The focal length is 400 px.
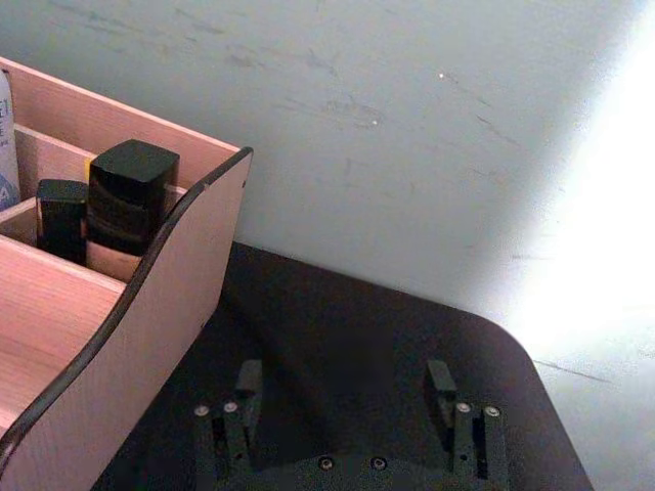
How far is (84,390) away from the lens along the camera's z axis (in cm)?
14.9

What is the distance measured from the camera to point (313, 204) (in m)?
0.383

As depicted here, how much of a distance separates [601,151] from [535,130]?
61 millimetres

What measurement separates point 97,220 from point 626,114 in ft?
1.257

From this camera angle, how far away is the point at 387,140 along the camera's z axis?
34.6 centimetres

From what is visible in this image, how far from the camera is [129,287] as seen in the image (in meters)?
0.161

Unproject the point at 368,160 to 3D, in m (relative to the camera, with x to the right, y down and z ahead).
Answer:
(0.039, -0.076, 0.356)

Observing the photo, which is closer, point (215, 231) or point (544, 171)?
point (215, 231)

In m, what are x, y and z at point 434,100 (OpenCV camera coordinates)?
(0.089, -0.118, 0.326)

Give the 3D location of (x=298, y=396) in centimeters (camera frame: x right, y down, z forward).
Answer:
(-1.8, 10.5, 27.9)

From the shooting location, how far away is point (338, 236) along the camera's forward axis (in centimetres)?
40.0

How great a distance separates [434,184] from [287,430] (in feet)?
0.781

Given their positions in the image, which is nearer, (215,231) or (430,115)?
(215,231)

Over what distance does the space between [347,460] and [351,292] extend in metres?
0.290

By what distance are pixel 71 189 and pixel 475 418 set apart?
0.195 m

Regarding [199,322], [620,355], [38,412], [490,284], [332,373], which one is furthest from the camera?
[620,355]

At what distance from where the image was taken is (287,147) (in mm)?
357

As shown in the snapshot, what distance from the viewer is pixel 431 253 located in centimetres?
40.2

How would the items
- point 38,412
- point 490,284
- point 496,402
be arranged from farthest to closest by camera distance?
point 490,284, point 496,402, point 38,412

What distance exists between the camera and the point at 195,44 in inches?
12.50

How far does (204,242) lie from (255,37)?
18.2 centimetres

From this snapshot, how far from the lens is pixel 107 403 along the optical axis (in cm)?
17.6

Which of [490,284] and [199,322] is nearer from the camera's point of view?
[199,322]
